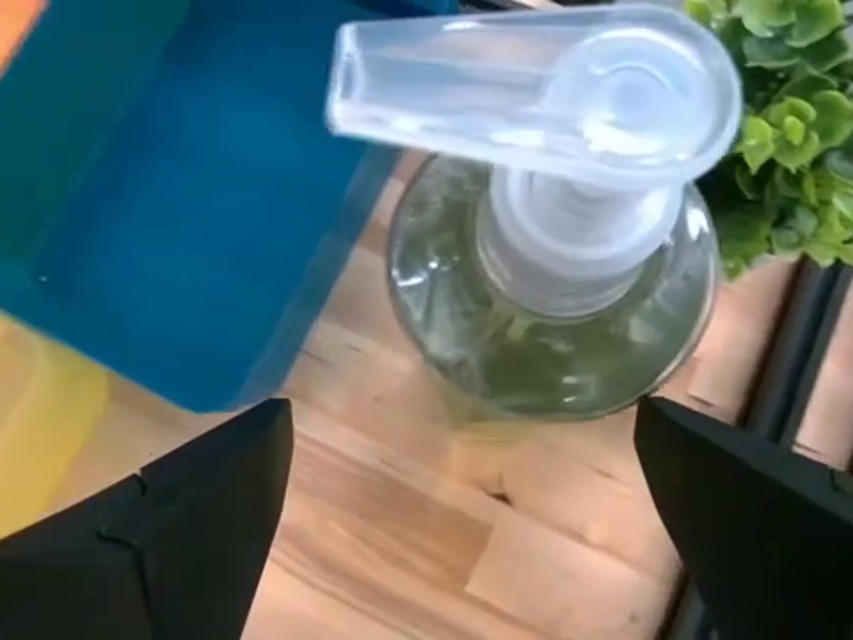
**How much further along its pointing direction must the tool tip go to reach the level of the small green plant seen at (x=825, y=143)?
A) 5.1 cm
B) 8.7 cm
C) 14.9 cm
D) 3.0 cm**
B) 8.7 cm

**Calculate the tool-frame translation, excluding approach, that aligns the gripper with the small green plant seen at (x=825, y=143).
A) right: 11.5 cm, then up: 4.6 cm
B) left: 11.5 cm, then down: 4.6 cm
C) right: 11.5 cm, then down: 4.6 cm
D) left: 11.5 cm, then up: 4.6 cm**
A) right: 11.5 cm, then up: 4.6 cm

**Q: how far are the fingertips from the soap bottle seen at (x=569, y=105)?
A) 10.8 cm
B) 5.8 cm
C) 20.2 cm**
B) 5.8 cm

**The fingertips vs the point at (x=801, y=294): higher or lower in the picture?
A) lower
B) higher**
A) lower

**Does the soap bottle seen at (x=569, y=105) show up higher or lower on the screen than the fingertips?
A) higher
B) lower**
A) higher

